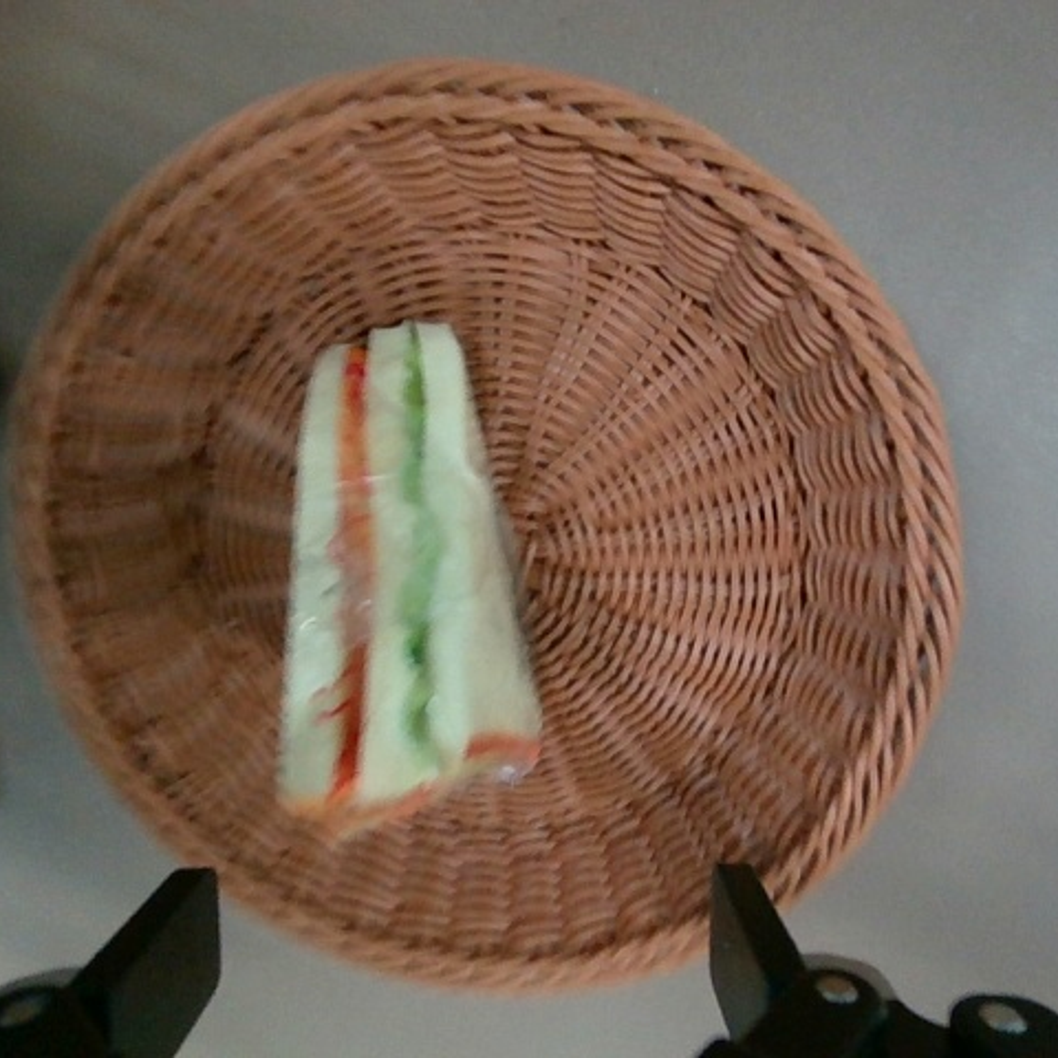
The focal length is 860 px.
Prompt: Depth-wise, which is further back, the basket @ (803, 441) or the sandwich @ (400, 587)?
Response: the basket

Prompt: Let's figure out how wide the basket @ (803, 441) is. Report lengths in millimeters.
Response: approx. 286mm

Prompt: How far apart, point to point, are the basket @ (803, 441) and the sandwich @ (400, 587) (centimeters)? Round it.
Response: approx. 14cm

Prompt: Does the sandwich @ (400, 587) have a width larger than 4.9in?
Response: no

